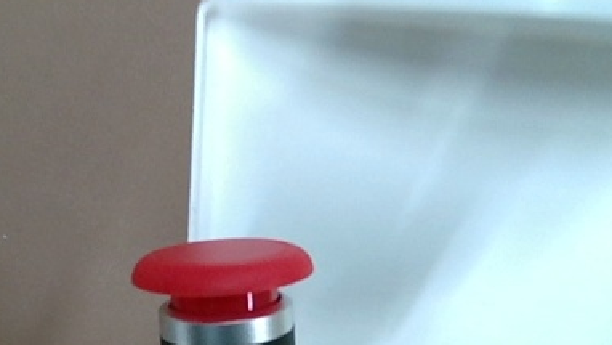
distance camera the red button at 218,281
12.9 centimeters.
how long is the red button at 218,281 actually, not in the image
3.7 centimeters.
